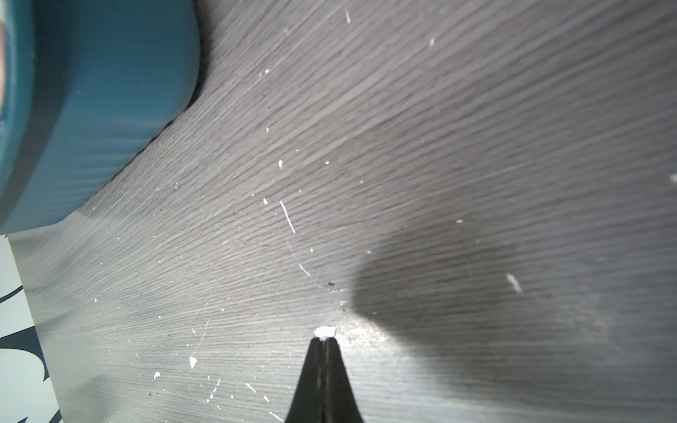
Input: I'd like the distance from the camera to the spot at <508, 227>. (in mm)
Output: 75 mm
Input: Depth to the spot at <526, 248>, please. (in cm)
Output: 7.4 cm
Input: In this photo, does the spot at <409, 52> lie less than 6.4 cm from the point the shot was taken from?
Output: no
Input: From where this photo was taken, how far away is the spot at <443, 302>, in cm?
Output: 8.9 cm
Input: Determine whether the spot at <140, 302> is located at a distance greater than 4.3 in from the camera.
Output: yes
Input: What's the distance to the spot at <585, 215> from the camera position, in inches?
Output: 2.6 in
